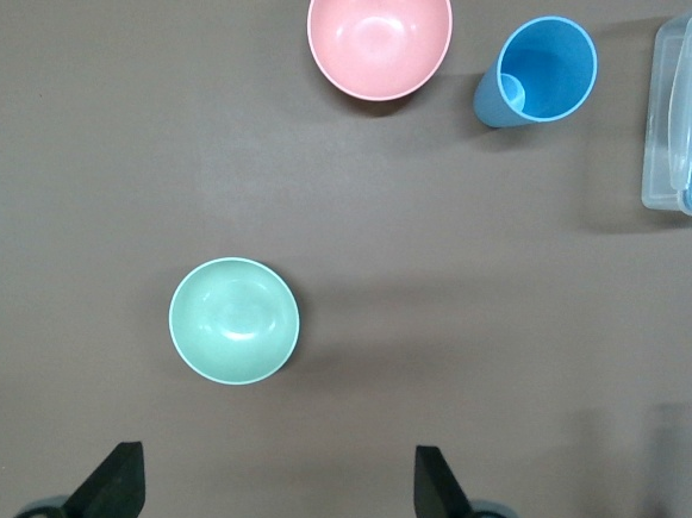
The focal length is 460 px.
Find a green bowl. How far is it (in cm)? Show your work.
Position in the image: (232, 316)
Edges: (169, 320), (299, 320)
Apparent span = 299 - 169 = 130 px
True span ≈ 13.8 cm
Depth = focal length · true span / apparent span = 460 · 13.8 / 130 = 48.8 cm
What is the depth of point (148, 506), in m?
0.571
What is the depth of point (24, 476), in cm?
56.8
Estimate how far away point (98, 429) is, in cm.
55.6
